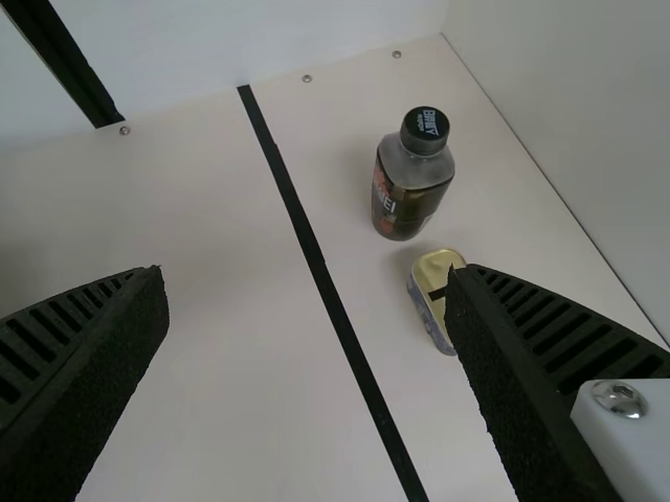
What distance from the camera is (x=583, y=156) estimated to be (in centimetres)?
45.3

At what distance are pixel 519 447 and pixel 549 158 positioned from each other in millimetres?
512

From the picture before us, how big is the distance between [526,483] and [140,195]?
20.44 inches

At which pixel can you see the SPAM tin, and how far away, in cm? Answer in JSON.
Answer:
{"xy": [429, 276], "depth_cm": 41.1}

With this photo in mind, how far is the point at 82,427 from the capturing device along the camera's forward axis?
0.242 ft

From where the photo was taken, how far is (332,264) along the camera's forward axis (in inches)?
18.27

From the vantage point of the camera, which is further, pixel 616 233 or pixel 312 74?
pixel 312 74

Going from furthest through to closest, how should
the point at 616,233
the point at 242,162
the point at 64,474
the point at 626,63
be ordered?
1. the point at 242,162
2. the point at 616,233
3. the point at 626,63
4. the point at 64,474

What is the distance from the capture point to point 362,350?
16.70 inches

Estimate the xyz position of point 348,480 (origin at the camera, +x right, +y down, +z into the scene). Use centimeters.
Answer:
(1.1, 21.1, 37.4)

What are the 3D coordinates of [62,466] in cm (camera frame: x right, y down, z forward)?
(-4.6, 3.6, 6.8)

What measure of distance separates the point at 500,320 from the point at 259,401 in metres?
0.359

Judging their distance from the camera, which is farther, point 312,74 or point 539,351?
point 312,74

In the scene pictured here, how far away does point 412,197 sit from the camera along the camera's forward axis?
38.2 cm

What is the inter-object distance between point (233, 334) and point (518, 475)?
0.387 meters

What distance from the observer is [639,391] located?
6.1cm

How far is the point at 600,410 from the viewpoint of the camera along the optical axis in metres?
0.059

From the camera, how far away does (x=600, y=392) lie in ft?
0.200
